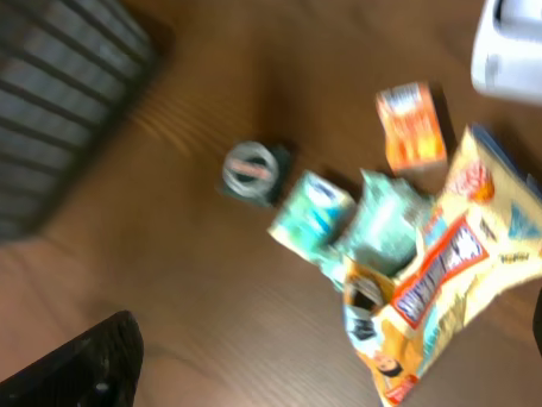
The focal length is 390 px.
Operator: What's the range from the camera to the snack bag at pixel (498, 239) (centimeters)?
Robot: about 27.9cm
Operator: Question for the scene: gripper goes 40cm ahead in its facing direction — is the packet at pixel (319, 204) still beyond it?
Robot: no
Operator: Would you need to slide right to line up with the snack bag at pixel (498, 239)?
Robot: yes
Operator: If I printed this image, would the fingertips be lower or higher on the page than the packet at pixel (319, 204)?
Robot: lower
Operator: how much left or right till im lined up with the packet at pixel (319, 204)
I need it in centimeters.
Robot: left by 0.7cm
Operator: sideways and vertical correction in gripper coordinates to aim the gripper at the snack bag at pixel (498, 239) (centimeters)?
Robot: right by 12.5cm, then down by 7.7cm
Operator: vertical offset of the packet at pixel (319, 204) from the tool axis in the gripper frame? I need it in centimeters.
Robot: down by 9.1cm
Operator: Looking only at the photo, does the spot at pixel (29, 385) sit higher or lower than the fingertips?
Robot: lower
